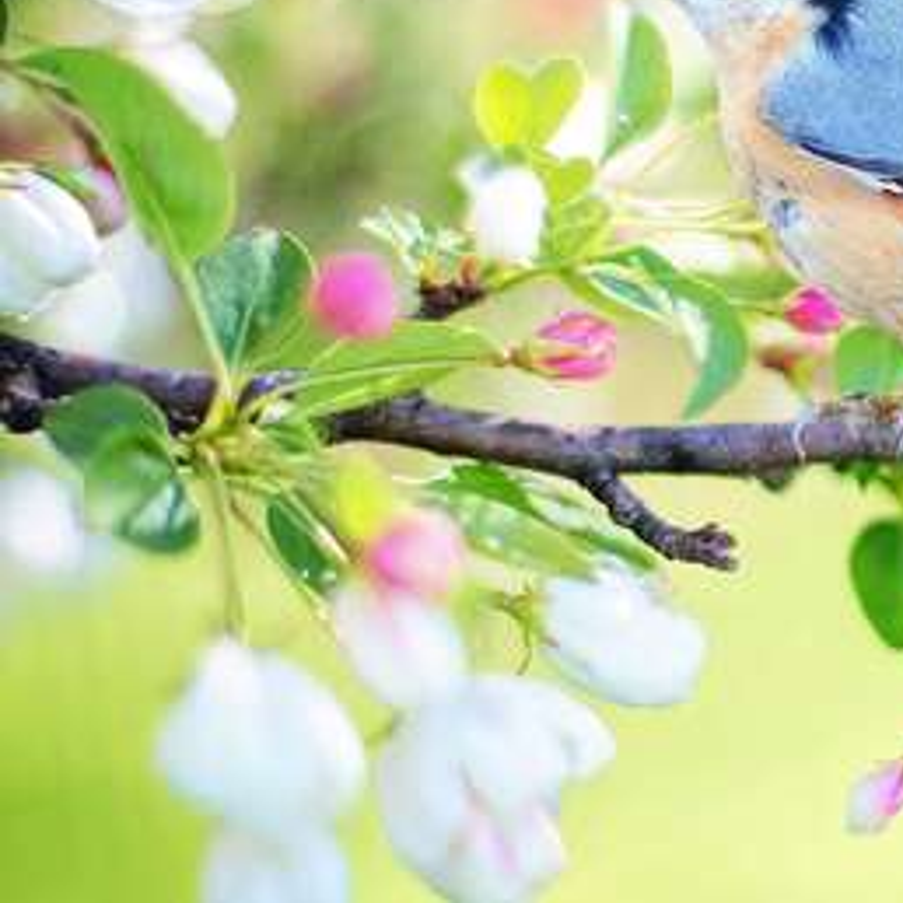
- the green leaf near (386, 365) distance from viewpoint (millimeters): 446
